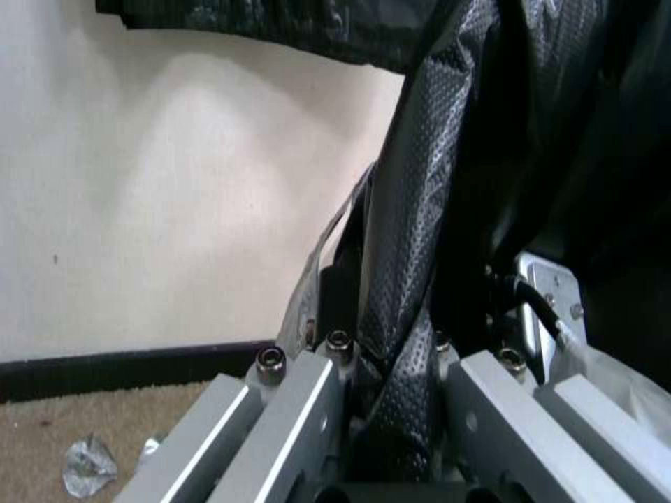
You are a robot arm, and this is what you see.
> Check whether the distance from the camera to the point at [166, 82] exceeds 200mm. Format: JSON
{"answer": true}
> How far back from the point at [96, 36] is the point at [102, 208] along the optical axis (mm)? Format: JSON
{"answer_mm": 68}
> Tell me how far into the scene the point at [4, 68] sits, measured from the camera. [mm] Format: JSON
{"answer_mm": 295}
> How far is the point at [206, 170] from where the picture was taken (mm)? Format: JSON
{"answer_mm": 389}
> how far away is the point at [283, 441] from the camera in this shot
[mm] Format: JSON
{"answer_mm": 70}
> 170mm: is the point at [207, 100] farther than that from the camera? Format: JSON
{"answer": true}
